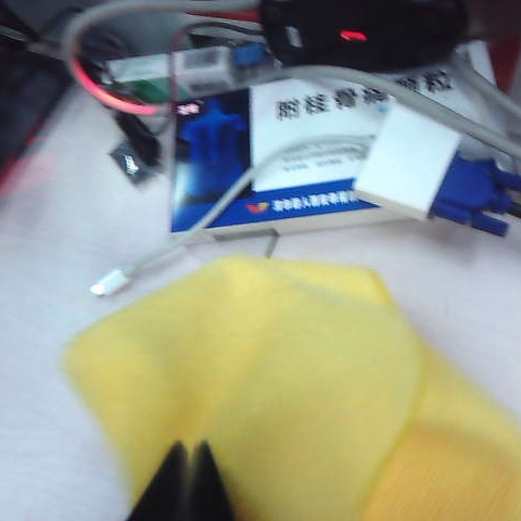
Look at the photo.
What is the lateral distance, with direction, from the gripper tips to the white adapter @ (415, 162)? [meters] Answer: Right 0.10 meters.
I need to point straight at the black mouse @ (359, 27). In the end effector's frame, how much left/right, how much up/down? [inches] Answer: Right 3 inches, up 2 inches.
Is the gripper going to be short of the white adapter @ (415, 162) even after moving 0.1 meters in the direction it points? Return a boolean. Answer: True
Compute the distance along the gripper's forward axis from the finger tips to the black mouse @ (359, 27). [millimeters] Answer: 233 millimeters.
